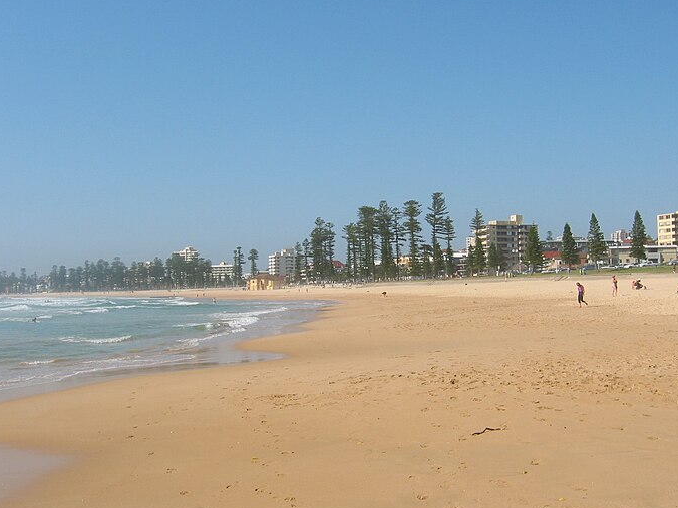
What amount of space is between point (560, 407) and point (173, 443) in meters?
4.81

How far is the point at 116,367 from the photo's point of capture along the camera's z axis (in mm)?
15068

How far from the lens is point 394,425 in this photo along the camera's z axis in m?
6.83

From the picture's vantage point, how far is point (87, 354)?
18445mm

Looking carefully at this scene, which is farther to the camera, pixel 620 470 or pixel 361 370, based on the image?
pixel 361 370

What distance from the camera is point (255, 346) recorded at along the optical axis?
1906cm

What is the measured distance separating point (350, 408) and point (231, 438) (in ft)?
5.88

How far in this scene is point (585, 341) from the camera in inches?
516

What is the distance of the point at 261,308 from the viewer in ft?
168

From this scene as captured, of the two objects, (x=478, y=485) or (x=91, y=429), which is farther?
(x=91, y=429)

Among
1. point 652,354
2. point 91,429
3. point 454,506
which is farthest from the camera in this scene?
point 652,354

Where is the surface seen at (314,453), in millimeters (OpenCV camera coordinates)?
(-255, 2108, 5990)

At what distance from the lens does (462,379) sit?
9326 millimetres

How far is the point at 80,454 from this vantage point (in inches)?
273

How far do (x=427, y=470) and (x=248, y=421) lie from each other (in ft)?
11.0

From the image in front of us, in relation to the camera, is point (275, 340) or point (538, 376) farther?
point (275, 340)

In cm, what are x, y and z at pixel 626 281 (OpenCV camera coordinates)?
(2356, 225, 4522)

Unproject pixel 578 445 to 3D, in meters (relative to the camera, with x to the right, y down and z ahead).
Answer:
(2.37, 1.90, 5.50)

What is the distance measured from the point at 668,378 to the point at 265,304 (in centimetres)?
5471

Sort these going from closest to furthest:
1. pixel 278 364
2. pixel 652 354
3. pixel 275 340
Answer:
pixel 652 354, pixel 278 364, pixel 275 340

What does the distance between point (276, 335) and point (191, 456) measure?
1642 cm

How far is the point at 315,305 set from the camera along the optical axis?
172 ft

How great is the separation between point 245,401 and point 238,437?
2258 millimetres
